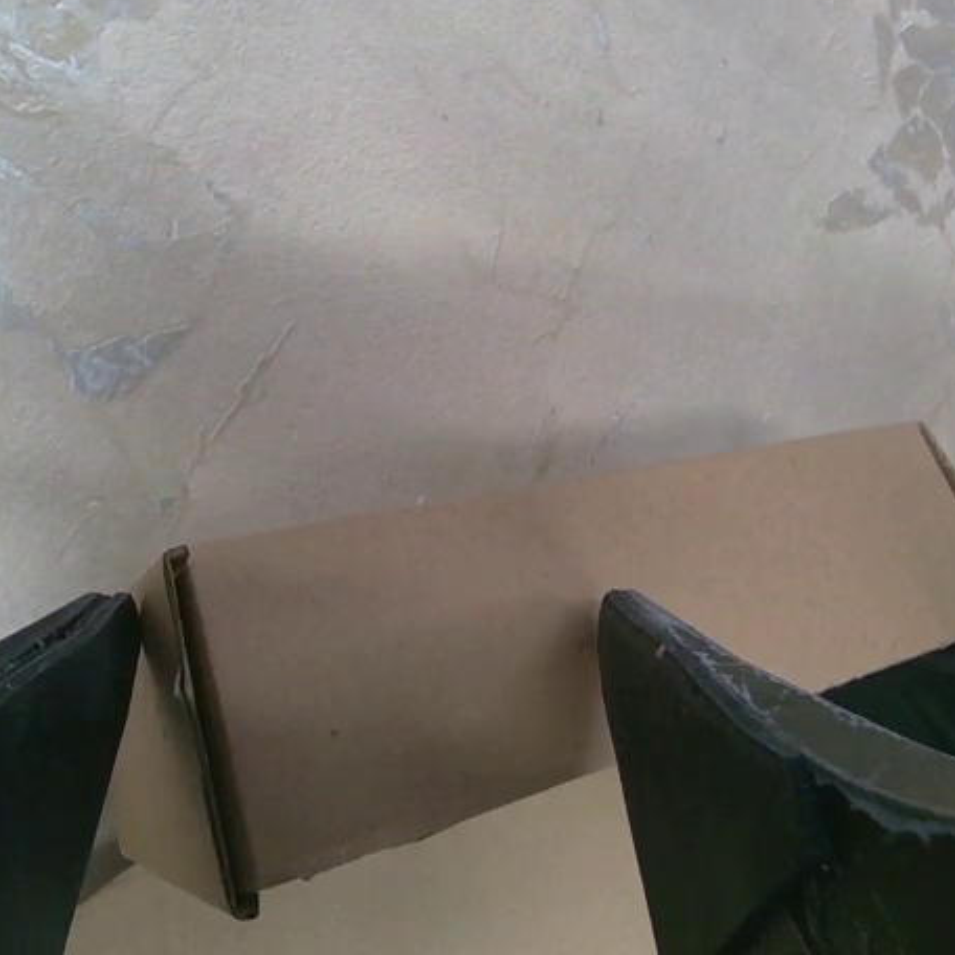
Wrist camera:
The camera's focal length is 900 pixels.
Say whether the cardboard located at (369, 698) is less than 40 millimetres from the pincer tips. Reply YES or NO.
YES.
